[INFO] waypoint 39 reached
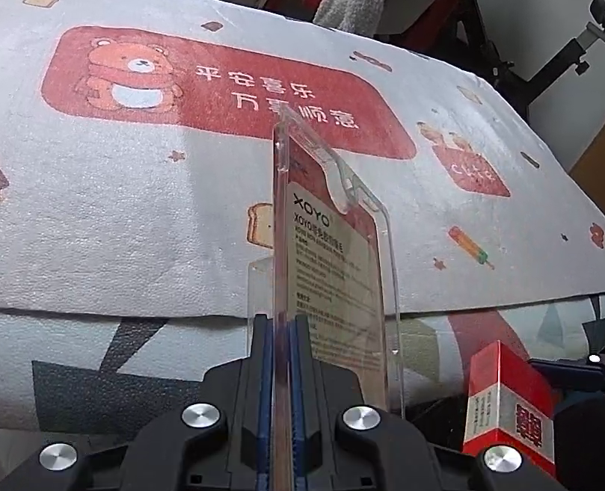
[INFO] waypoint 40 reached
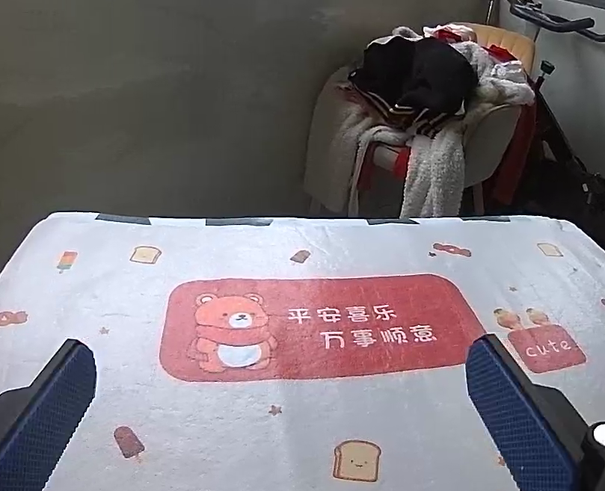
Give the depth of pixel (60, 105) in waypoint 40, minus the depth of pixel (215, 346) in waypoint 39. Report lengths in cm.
77.5 cm
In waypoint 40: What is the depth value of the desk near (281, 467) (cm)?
36.3 cm
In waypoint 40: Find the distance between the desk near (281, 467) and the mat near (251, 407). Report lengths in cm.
7.3 cm
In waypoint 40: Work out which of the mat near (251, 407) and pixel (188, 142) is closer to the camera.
The mat near (251, 407)
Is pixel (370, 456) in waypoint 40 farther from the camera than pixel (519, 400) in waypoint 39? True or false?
True
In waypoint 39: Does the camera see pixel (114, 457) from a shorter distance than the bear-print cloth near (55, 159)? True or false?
True
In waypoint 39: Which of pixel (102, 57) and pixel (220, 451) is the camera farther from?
Pixel (102, 57)
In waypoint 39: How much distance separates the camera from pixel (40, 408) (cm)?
18.9 cm
